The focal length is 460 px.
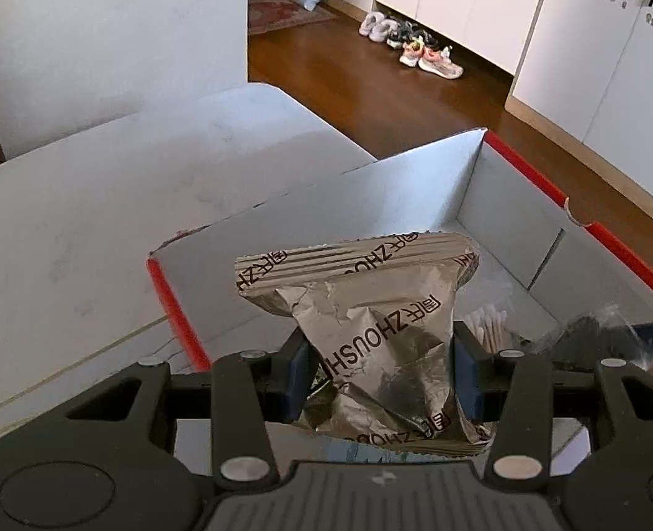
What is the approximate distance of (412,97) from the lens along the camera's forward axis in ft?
6.435

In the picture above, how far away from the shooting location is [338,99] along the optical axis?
6.279 ft

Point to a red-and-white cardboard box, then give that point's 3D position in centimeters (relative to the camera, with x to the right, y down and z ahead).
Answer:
(522, 174), at (15.2, -7.0, 33.4)

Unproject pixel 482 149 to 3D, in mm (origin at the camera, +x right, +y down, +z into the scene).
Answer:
(128, -95, 360)

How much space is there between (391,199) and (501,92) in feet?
6.637

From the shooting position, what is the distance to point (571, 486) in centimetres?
5.3

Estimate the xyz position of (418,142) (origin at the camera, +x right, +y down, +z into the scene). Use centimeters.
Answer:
(35.3, -47.7, 174.2)

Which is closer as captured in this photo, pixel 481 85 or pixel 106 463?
pixel 106 463

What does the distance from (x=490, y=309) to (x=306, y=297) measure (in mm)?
209

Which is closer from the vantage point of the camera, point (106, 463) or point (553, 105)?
point (106, 463)

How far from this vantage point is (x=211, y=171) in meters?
0.461

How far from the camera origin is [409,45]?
2.127 meters

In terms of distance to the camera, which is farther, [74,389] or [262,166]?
[262,166]

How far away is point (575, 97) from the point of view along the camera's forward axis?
1.617 meters

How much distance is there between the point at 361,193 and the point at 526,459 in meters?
0.275

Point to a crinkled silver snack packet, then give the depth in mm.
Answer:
(380, 335), 127 mm

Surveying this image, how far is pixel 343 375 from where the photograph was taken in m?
0.127

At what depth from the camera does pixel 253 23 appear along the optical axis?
93.32 inches

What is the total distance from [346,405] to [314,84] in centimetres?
203.9
